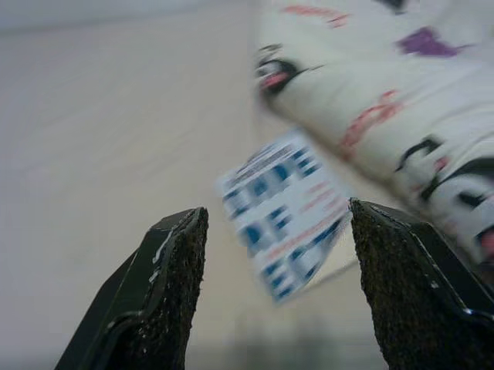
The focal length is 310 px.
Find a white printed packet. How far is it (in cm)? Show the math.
Pixel: (285, 203)
Edges: (243, 243), (339, 182)
Apparent size = √((339 - 243)² + (243 - 182)²) = 114 px
Physical size ≈ 13.7 cm
Distance from the camera = focal length · physical size / apparent size = 310 · 13.7 / 114 = 37.3 cm
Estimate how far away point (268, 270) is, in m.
0.349
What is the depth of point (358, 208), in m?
0.103
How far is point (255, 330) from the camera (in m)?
0.323
